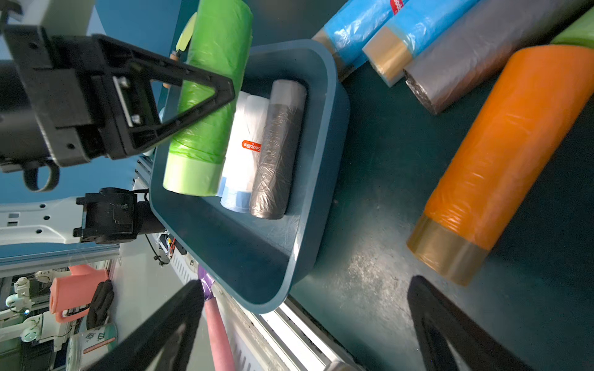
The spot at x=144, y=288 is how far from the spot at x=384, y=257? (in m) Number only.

0.593

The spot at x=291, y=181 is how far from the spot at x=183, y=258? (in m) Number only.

0.305

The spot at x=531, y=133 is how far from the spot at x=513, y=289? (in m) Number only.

0.103

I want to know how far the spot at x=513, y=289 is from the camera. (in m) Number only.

0.148

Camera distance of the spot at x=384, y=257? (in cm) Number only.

20.1

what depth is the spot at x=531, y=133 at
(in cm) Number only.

12.3

